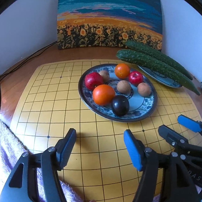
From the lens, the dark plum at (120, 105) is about 12.0 cm away.
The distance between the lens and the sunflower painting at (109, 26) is 29.6 cm.
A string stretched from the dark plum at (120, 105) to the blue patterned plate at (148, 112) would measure 5.6 cm.
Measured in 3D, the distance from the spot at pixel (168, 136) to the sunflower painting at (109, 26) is 40.3 cm.
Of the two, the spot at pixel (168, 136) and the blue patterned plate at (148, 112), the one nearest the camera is the spot at pixel (168, 136).
